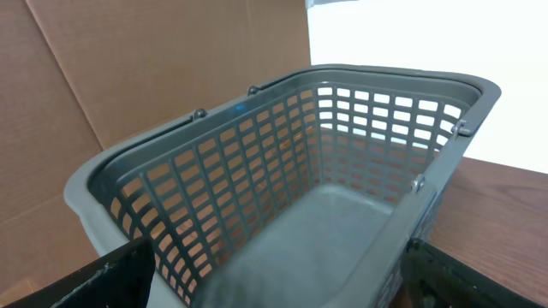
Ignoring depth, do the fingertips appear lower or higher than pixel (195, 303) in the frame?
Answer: Higher.
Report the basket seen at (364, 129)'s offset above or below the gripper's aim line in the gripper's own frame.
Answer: Down 10.2 centimetres.
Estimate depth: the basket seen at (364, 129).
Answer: Approximately 48.2 centimetres.
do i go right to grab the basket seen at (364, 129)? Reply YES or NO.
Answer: YES.
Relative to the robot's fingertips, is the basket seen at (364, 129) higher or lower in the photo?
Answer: Higher.
